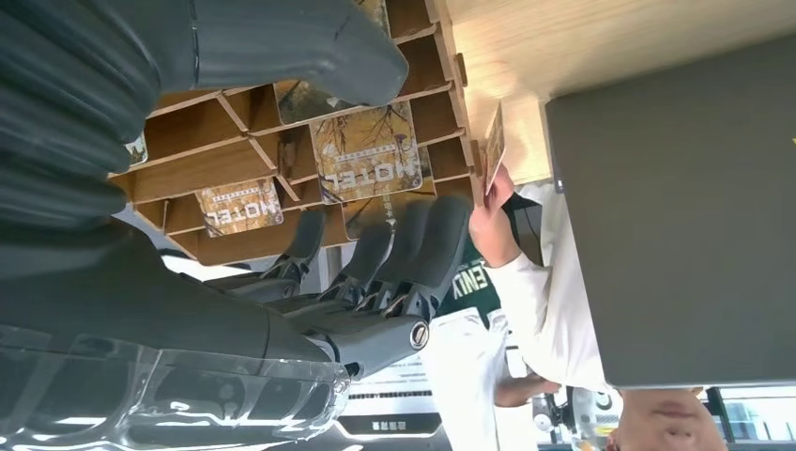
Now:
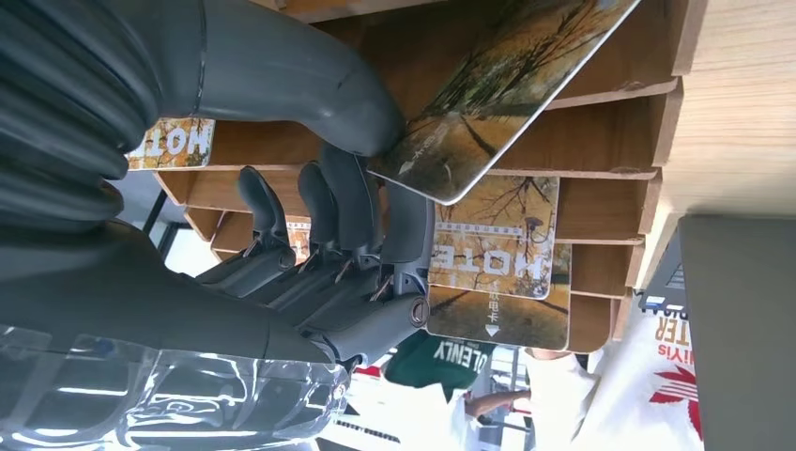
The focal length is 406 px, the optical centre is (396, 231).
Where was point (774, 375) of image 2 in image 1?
[619, 199]
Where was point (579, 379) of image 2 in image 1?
[533, 273]
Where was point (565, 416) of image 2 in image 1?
[531, 308]
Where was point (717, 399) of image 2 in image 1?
[586, 230]
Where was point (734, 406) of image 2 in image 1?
[597, 230]
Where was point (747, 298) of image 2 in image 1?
[597, 150]
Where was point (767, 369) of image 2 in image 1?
[614, 197]
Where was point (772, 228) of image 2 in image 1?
[608, 92]
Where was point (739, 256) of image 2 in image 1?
[588, 120]
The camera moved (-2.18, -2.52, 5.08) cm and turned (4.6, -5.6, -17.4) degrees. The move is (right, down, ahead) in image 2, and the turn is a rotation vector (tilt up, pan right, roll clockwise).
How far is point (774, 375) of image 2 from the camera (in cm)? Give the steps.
Match in image 1: (619, 199)
Lens distortion: small
With the camera's turn undone = (619, 199) rotated by (-4.6, 5.6, 17.4) degrees = (668, 309)
Shift in x = 668 - 774 = -106 px
Pixels from centre = 668 - 396 = 272 px
Depth = (focal length * move right - pixels from centre * move ahead) / shift = (406 * (-2.18) - 272 * 5.08) / (-106) = (-885.08 - 1381.76) / (-106) = -2266.84 / (-106) = 21.4 cm
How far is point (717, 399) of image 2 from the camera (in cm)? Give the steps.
Match in image 1: (586, 230)
Lens distortion: small
With the camera's turn undone = (586, 230) rotated by (-4.6, 5.6, 17.4) degrees = (624, 330)
Shift in x = 624 - 717 = -93 px
Pixels from centre = 624 - 396 = 228 px
Depth = (focal length * move right - pixels from centre * move ahead) / shift = (406 * (-2.18) - 228 * 5.08) / (-93) = (-885.08 - 1158.24) / (-93) = -2043.32 / (-93) = 22.0 cm
